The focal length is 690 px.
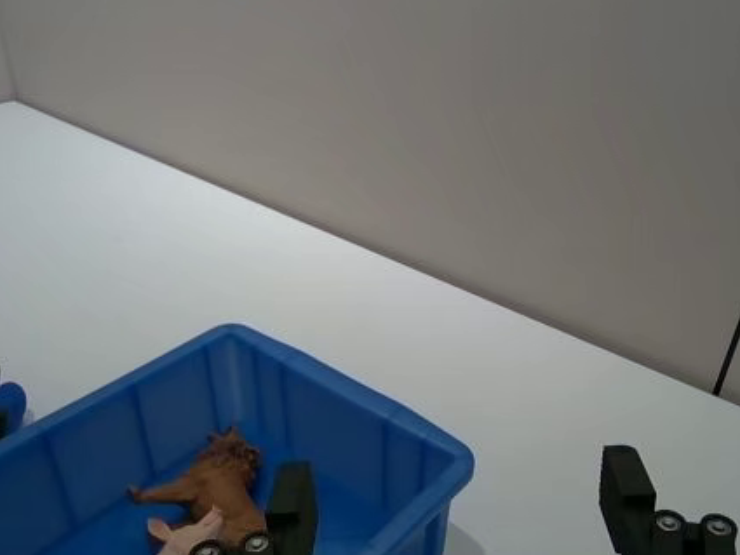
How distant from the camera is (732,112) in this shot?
40.1 centimetres

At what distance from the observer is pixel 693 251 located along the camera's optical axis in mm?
448

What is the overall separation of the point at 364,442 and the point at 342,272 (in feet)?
0.861

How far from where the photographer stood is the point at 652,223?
461mm

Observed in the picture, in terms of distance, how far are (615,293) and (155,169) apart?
1.712 ft

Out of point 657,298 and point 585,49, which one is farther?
point 657,298

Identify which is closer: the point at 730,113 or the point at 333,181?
the point at 730,113

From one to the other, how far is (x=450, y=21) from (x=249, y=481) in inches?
13.84

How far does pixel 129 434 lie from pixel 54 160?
1.743 feet

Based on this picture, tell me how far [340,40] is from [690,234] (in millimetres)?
324

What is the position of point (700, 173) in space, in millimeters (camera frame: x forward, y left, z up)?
(426, -214, 68)

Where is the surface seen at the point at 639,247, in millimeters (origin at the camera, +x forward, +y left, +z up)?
(474, -192, 21)

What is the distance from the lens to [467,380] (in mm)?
484

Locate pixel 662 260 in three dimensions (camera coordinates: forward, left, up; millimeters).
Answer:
(466, -206, 12)

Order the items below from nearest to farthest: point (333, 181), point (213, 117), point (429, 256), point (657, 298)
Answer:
point (657, 298) < point (429, 256) < point (333, 181) < point (213, 117)

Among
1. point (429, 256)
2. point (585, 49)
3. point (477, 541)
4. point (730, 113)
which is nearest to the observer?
point (477, 541)

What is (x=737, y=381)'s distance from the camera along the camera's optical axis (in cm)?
46.0

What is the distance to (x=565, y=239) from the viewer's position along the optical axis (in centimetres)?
51.2

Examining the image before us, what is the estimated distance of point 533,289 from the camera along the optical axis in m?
0.549

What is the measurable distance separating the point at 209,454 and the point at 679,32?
1.214 feet

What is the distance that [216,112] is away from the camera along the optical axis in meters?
0.725

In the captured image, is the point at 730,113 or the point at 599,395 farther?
the point at 599,395

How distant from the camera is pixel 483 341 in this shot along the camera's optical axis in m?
0.523
